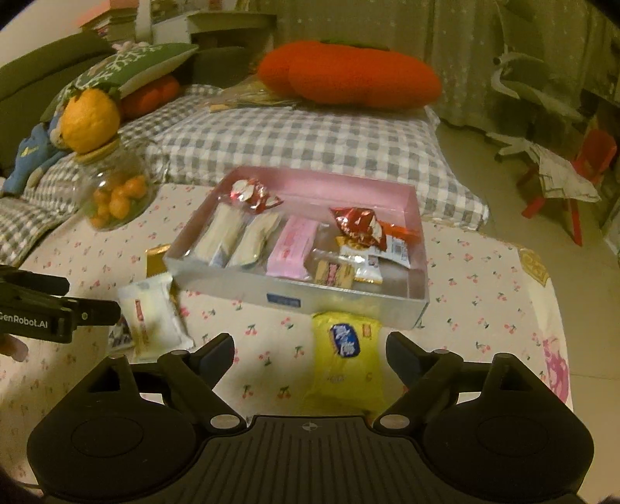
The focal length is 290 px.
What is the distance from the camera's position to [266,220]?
1.120 feet

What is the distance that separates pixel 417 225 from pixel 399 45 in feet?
5.942

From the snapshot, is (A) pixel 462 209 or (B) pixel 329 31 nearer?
(A) pixel 462 209

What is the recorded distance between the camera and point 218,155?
16.72 inches

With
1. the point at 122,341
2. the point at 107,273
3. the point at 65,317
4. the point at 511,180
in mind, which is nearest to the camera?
the point at 65,317

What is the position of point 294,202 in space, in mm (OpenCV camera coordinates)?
(-24, -92, 405)

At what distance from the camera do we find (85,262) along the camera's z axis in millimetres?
332

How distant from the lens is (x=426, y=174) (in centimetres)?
38.0

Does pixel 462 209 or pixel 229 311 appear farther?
pixel 462 209

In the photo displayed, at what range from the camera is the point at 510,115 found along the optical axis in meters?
1.397

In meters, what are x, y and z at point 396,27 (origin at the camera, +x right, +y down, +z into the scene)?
(0.541, -1.528, 1.307)

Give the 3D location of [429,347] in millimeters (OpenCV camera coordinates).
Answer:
(113, 77, 251)

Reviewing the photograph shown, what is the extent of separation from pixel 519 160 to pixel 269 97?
1715 mm

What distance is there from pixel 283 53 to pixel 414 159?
0.334m

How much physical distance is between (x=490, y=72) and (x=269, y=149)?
187.4 cm

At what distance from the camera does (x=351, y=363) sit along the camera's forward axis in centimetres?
22.0

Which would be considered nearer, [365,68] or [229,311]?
[229,311]

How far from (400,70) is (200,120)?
386 millimetres

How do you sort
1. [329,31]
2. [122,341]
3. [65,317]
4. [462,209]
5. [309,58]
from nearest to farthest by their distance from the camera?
[65,317]
[122,341]
[462,209]
[309,58]
[329,31]

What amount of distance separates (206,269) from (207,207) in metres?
0.109

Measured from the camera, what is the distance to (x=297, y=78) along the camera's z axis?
1.412 ft

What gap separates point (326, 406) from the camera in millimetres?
211

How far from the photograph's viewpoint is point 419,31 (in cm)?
127.6
